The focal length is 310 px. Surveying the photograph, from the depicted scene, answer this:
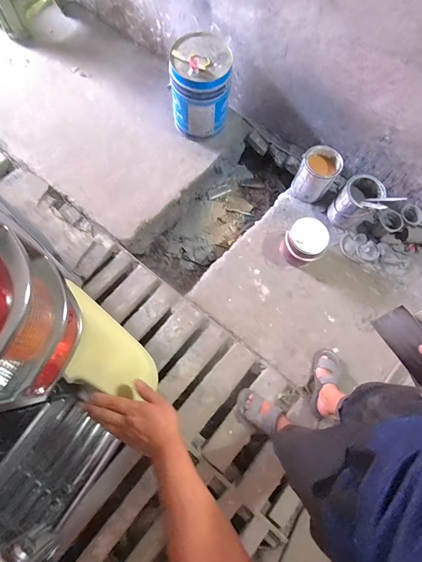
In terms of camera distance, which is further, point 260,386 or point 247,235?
point 247,235

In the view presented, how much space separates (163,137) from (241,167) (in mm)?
489

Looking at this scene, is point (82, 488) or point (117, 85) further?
point (117, 85)

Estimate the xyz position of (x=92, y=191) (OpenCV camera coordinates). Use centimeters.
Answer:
(-58.6, -44.1, 150.9)

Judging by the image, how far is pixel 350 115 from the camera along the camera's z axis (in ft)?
4.221

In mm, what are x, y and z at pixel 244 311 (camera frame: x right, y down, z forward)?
(142, 133, 1317)

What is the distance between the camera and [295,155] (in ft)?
5.254

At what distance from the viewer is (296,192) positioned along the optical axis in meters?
1.480

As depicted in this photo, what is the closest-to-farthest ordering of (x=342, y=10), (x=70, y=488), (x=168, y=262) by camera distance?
1. (x=70, y=488)
2. (x=342, y=10)
3. (x=168, y=262)

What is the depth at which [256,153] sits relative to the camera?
5.534ft

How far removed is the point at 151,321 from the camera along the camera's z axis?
1.338 metres

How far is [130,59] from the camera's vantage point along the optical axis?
179.2 cm

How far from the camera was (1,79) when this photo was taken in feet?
5.402

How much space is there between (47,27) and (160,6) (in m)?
0.813

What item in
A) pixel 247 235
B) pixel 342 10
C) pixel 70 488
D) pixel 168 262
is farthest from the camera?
pixel 168 262

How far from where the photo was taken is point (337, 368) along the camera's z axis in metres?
1.263

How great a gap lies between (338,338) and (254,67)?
50.58 inches

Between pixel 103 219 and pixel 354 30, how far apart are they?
1.223m

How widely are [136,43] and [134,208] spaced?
1079mm

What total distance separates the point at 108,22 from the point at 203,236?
4.786ft

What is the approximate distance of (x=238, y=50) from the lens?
1.372 meters

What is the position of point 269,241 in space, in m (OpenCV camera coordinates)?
(0.273, -0.183, 1.436)

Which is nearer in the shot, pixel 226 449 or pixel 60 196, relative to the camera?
pixel 226 449
